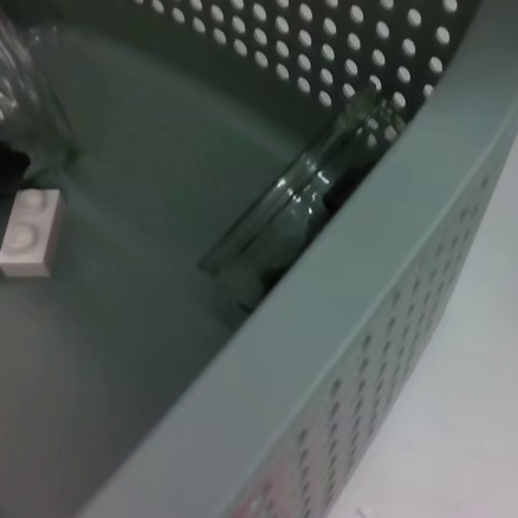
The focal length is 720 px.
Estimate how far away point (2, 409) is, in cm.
23.2
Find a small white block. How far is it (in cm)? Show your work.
Location: (30, 245)
Endpoints: (22, 276), (41, 191)
Apparent size = √((41 − 22)² + (276 − 191)²) = 87 px
Physical size ≈ 3.3 cm
Depth = focal length × physical size ÷ apparent size = 720 × 3.3 ÷ 87 = 27.3 cm
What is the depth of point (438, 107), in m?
0.088
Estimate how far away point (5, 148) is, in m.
0.236
